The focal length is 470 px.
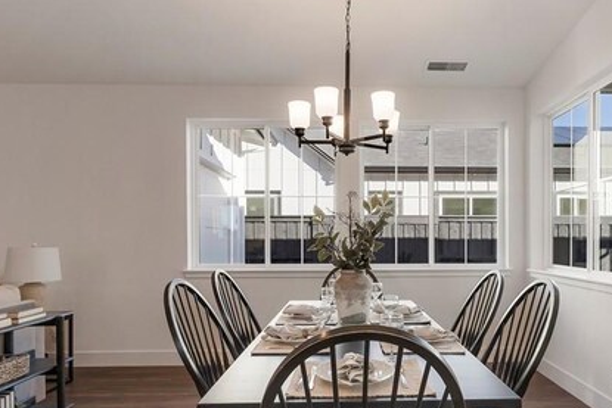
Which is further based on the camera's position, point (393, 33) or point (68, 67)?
point (68, 67)

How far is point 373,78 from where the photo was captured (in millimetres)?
4174

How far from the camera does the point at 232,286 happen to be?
9.50 feet

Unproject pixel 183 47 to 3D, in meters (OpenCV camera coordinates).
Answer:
(-0.94, -1.22, 3.94)

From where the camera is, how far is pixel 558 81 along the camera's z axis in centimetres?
358

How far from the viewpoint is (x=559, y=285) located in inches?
136

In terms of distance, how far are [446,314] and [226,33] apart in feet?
9.74

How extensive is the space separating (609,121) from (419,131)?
1.68m

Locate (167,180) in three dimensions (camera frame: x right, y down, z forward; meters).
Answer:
(-1.22, -0.20, 4.40)

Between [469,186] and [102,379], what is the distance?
3.59 m

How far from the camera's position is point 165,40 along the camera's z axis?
12.7ft

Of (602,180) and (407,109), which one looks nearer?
(602,180)

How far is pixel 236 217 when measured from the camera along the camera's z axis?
453cm

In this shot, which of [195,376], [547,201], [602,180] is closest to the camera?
[195,376]

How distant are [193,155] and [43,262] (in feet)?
4.90

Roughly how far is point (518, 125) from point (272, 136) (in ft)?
7.50

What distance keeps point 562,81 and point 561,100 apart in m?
0.15

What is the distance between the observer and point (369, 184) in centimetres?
438

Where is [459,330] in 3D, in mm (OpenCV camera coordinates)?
(991, 818, 2885)

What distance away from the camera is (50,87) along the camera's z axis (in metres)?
4.51

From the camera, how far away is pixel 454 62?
3.86 m

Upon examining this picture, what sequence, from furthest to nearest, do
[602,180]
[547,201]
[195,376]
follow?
[547,201]
[602,180]
[195,376]

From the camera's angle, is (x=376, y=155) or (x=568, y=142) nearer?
(x=568, y=142)
